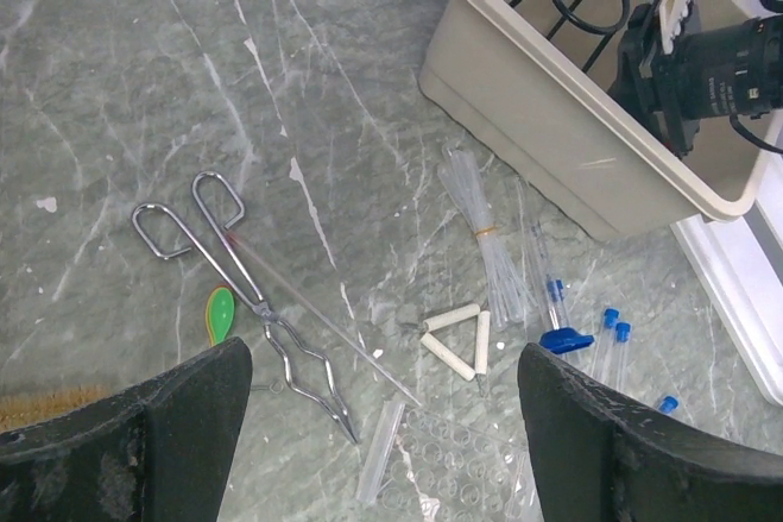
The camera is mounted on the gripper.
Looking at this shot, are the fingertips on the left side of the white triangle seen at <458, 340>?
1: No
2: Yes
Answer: 2
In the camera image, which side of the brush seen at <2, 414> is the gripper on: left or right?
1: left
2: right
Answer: 2
